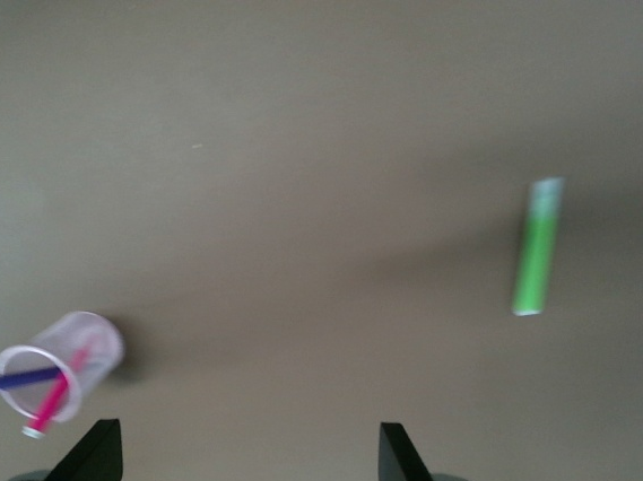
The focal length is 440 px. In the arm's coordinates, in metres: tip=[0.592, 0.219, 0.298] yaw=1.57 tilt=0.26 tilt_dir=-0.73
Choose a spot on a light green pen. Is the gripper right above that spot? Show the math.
Light green pen: pixel (544, 208)
Spot straight below the gripper: (322, 241)
Error right in the picture ~ 0.203 m
Error up in the picture ~ 0.039 m
Picture right, in the arm's axes = (cos(yaw), sin(yaw)) = (cos(1.57), sin(1.57)) = (0.001, 1.000)
Picture up, in the arm's axes = (-sin(yaw), cos(yaw)) = (-1.000, 0.001)
Move = error right * picture right + error up * picture up = 0.203 * (0.001, 1.000) + 0.039 * (-1.000, 0.001) = (-0.039, 0.203) m
New position = tip + move = (0.592, 0.219) + (-0.039, 0.203) = (0.553, 0.422) m
Length of the move = sqrt((-0.039)**2 + 0.203**2) = 0.207 m
Lined up (within 0.02 m)? 0.207 >= 0.02, so no
